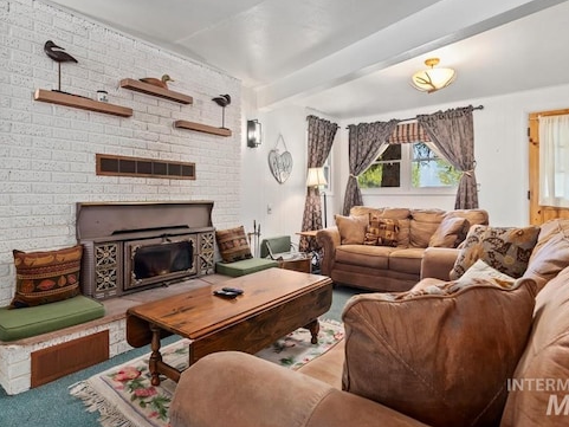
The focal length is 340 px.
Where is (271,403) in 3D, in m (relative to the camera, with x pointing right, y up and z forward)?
(-0.03, -0.42, 0.78)

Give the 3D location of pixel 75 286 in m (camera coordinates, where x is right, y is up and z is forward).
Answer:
(-1.56, -0.54, 2.50)

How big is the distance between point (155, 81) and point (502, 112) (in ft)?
14.3

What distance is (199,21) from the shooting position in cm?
271

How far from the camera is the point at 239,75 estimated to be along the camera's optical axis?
3861 millimetres

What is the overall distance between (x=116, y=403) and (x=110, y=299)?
3.41 feet

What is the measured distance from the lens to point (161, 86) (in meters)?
3.10

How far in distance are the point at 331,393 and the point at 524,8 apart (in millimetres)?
2560

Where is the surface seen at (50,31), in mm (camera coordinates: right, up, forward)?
(-1781, 1386, 2461)

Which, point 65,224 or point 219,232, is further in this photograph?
point 219,232

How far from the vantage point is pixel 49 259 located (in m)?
2.35

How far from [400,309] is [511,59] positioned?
3715 mm

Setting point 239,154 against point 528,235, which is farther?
point 239,154

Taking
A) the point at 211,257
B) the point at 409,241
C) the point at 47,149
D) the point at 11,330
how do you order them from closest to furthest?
1. the point at 11,330
2. the point at 47,149
3. the point at 211,257
4. the point at 409,241

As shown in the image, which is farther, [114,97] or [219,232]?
[219,232]

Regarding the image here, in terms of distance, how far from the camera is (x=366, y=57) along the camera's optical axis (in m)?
3.01

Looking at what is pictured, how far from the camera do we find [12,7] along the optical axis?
2.26 metres

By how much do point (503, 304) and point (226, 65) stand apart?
3532 millimetres

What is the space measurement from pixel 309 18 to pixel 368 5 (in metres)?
0.46

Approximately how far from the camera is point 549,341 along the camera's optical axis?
2.13 feet

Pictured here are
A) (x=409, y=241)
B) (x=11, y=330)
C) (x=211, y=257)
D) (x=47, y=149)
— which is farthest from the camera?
(x=409, y=241)

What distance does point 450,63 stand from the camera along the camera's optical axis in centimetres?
345

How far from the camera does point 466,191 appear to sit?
4.78m
